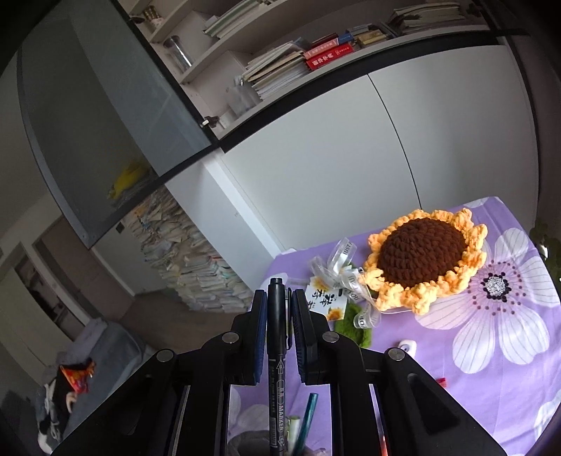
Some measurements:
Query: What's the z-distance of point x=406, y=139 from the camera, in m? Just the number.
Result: 0.452
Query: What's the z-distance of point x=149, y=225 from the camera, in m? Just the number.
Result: 1.122
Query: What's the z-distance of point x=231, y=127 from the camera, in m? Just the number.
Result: 0.603
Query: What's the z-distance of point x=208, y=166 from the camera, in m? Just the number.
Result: 0.636
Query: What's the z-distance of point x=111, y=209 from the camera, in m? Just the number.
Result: 0.364
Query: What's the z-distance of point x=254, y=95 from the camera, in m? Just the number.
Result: 0.554
